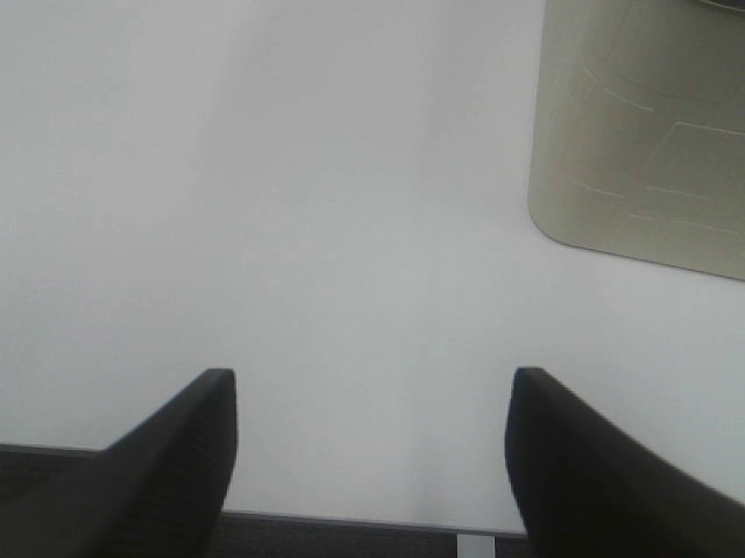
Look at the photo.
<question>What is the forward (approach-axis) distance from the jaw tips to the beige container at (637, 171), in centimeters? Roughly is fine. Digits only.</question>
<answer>20</answer>
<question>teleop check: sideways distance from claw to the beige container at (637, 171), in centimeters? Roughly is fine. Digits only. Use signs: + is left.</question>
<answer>-14</answer>
